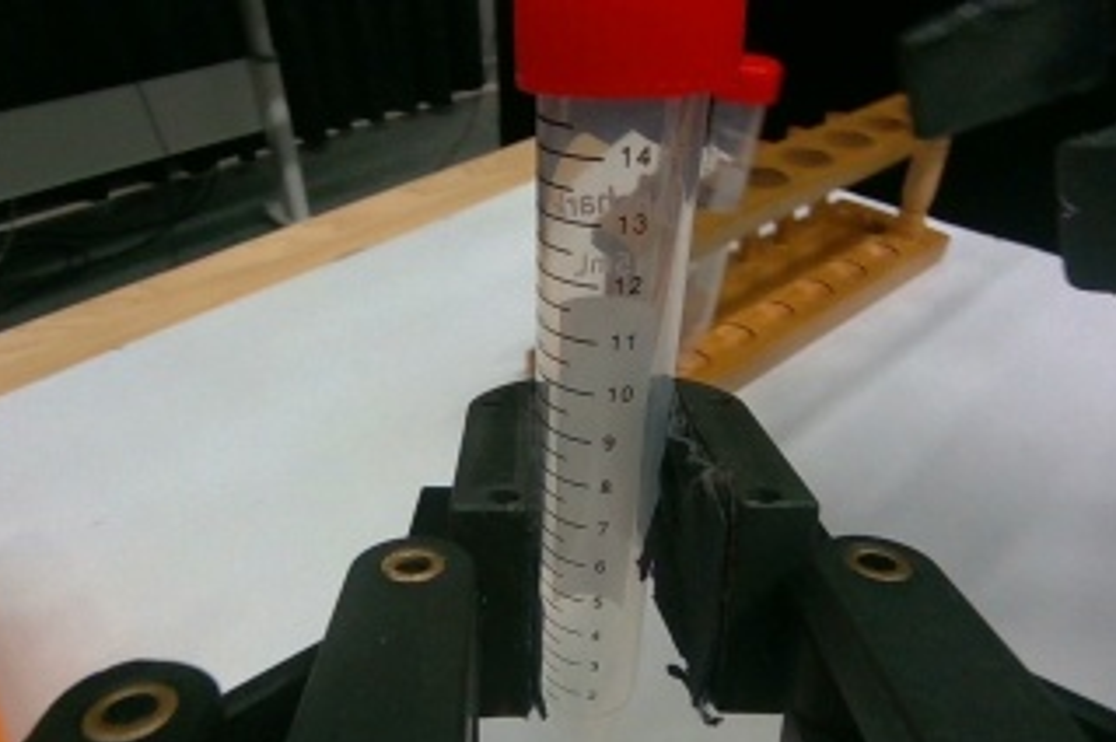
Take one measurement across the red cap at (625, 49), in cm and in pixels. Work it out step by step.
Actual span ≈ 1.8 cm
Endpoints: (516, 49), (739, 49)
Span in the image = 739 − 516 = 223 px
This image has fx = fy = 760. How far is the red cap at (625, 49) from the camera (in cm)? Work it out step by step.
Depth = focal length × actual span ÷ span in the image = 760 × 1.8 ÷ 223 = 6.1 cm
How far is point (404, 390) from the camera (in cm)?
33.1
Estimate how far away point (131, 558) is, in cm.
26.1
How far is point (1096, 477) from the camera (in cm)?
28.3
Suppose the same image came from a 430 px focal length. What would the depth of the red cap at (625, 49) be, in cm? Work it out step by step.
Depth = focal length × actual span ÷ span in the image = 430 × 1.8 ÷ 223 = 3.5 cm
